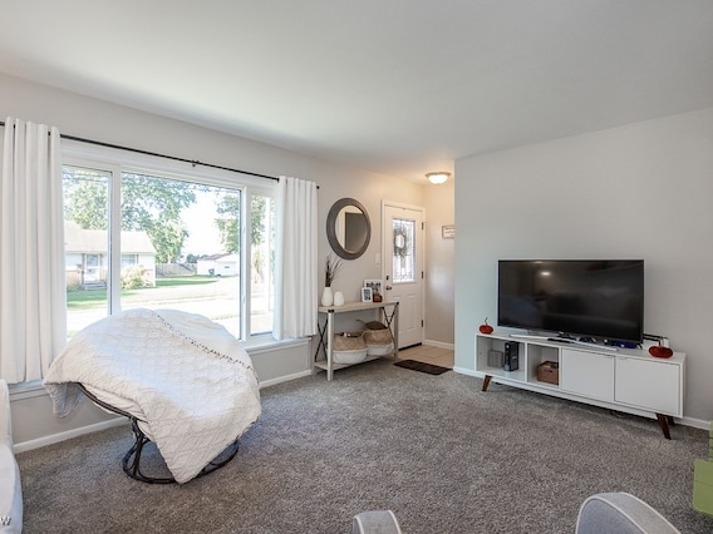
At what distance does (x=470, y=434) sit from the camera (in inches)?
112

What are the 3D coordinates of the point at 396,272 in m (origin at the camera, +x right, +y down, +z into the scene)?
(0.56, 0.08, 5.49)

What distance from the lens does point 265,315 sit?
403 cm

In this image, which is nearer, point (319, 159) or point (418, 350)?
point (319, 159)

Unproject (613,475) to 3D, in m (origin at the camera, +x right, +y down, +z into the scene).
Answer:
(1.52, 1.24, 2.34)

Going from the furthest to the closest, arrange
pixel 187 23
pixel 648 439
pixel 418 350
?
pixel 418 350
pixel 648 439
pixel 187 23

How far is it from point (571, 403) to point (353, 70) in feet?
11.0

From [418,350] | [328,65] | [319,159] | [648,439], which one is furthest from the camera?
[418,350]

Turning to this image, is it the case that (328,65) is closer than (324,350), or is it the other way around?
(328,65)

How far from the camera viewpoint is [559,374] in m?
3.38

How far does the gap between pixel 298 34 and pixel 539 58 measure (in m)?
1.40

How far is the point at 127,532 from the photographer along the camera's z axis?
5.77 ft

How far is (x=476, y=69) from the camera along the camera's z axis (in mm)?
2402

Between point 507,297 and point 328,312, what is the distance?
5.99 feet

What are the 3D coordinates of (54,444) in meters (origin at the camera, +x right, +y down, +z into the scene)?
(-2.09, 1.23, 2.57)

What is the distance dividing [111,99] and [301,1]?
1901 mm

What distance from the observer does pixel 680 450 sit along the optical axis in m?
2.66

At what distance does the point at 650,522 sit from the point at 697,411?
2.96 m

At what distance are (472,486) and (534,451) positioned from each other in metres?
0.68

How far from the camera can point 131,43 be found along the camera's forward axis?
2.07 m

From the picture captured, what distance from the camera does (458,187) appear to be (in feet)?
14.7

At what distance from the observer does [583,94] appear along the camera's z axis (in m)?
2.76

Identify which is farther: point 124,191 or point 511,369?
point 511,369
